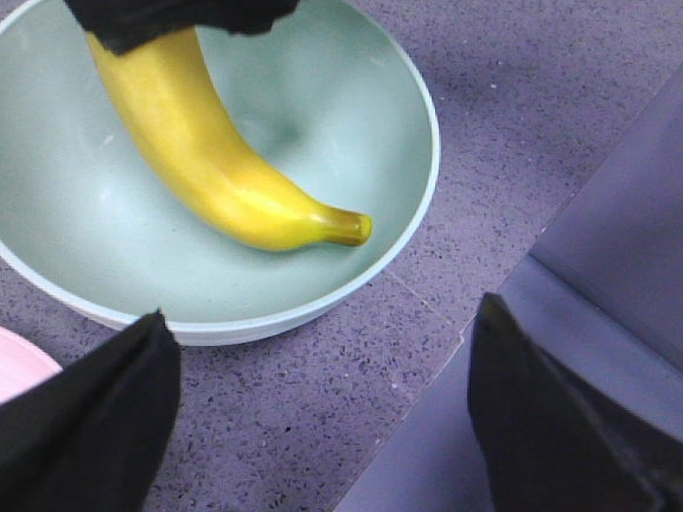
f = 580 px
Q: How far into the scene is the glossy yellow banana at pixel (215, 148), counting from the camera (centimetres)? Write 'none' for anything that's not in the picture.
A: about 26.1 cm
